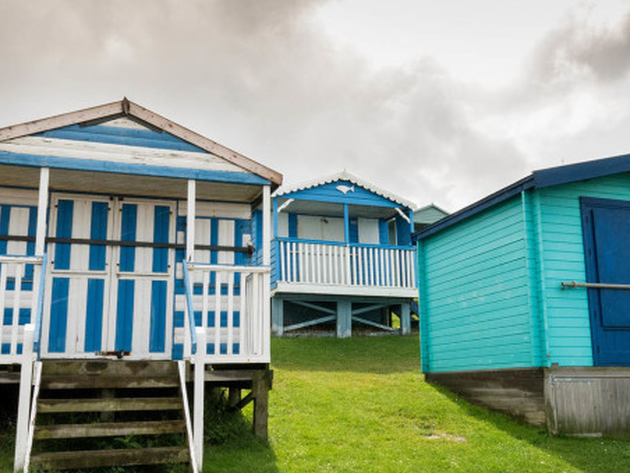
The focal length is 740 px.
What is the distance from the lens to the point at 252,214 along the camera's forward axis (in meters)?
10.2

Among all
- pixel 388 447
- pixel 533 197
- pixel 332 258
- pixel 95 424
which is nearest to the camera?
pixel 95 424

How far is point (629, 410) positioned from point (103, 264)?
7.41m

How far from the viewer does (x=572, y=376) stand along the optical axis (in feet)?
32.9

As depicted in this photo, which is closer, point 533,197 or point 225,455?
point 225,455

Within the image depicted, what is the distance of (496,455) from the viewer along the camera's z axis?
878 centimetres

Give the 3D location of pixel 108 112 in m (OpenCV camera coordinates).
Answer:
(-2.47, -1.48, 9.01)

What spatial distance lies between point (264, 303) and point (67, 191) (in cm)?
301

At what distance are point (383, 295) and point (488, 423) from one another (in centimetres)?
793

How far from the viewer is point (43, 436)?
23.4 feet

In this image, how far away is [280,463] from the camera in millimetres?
7960

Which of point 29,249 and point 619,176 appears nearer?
point 29,249

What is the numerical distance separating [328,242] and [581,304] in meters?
8.27

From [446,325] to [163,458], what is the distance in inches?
264

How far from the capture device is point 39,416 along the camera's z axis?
8.29 meters

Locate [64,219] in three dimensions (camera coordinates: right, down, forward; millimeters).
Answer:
(-3141, -210, 9502)

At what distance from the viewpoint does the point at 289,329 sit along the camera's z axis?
17901 millimetres

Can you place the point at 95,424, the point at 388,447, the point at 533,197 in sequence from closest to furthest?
the point at 95,424 → the point at 388,447 → the point at 533,197

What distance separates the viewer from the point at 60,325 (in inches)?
362

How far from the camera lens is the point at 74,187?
31.3 feet

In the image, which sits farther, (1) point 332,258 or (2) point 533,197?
(1) point 332,258

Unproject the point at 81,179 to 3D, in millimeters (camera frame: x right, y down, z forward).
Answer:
(-2857, -700, 9255)

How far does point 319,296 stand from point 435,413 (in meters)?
7.56
